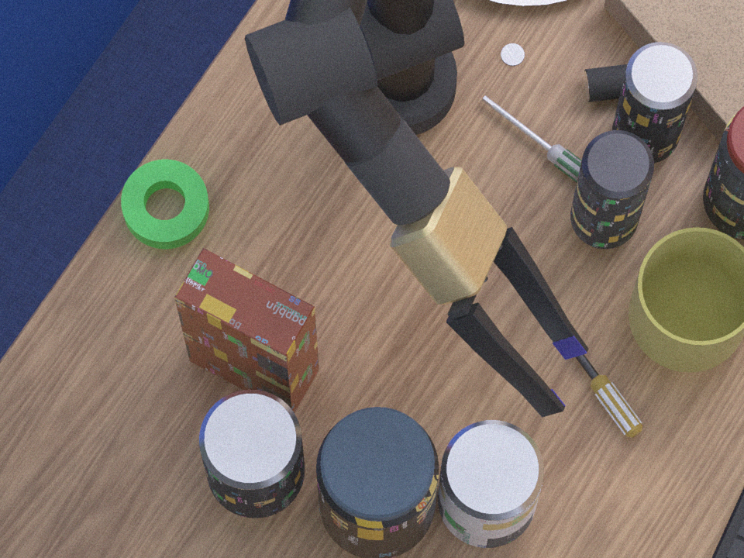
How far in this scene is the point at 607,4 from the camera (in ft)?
7.42

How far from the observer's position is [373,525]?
2029mm

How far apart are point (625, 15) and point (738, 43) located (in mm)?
91

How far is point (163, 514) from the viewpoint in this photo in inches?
84.99

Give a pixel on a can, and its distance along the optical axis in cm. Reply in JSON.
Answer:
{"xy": [490, 483], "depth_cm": 205.3}

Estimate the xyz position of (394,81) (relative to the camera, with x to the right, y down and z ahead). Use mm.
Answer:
(17, -150, 2176)

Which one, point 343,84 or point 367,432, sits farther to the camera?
point 367,432

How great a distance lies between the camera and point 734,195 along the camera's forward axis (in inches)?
83.94

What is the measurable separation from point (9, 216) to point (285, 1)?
91.3cm

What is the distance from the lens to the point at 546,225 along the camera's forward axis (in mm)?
2223

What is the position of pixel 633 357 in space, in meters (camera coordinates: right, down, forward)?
(0.200, 0.060, 2.193)

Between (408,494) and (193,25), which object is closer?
(408,494)

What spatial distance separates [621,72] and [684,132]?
0.230ft

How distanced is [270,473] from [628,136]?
36.1 centimetres

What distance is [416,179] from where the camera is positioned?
6.363ft

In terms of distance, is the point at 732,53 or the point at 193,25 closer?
the point at 732,53

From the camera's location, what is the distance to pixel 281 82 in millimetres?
1885

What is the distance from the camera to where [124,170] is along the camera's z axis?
3131mm
